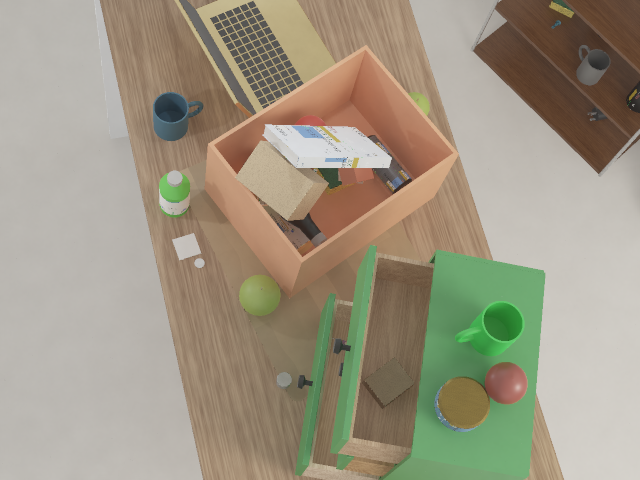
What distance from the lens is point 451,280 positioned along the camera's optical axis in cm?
182.2

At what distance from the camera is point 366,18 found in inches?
98.34

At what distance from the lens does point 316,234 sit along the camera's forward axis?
2.173 metres

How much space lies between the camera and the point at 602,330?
3.112 meters

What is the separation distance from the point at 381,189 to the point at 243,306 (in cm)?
41.6

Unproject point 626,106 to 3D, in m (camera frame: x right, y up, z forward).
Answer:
(0.882, 0.384, 3.094)

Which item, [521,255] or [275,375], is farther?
[521,255]

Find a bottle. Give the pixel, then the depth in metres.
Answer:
[174,194], 2.164 metres

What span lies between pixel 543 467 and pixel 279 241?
70.7 cm

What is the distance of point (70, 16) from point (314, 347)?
1.570 meters

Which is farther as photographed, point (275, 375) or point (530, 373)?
point (275, 375)

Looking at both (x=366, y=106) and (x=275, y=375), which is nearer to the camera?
(x=275, y=375)

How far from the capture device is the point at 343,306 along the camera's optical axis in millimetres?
2130

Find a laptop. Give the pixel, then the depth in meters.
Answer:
(258, 48), 2.417 meters

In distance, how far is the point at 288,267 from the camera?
6.928 feet

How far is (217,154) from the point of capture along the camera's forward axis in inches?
81.98

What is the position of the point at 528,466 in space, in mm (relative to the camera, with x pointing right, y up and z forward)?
(334, -363, 1725)

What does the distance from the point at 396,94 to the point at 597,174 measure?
1290 mm

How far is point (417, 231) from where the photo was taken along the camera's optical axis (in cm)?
232.2
